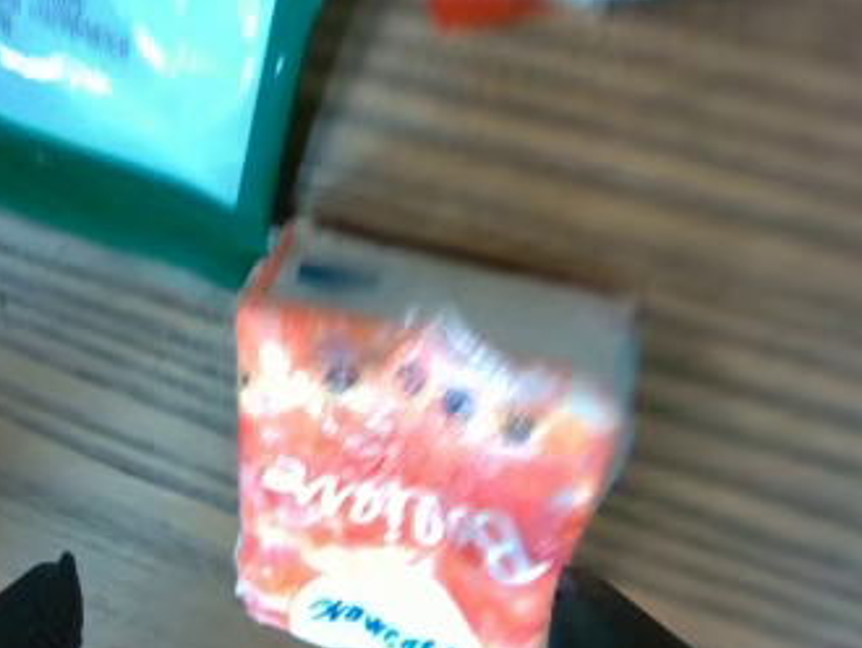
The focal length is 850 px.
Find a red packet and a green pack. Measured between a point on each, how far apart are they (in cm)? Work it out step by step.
Red packet: pixel (434, 372), depth ≈ 11.0 cm
Green pack: pixel (11, 1), depth ≈ 11.8 cm
Offset across the image ≈ 7.7 cm
Depth offset = 11.8 - 11.0 = 0.8 cm
Distance = sqrt(offset across the image^2 + depth offset^2) = sqrt(7.7^2 + 0.8^2) = 7.7 cm
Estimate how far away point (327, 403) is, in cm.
11.8
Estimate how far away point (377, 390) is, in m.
0.115
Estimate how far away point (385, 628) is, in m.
0.143
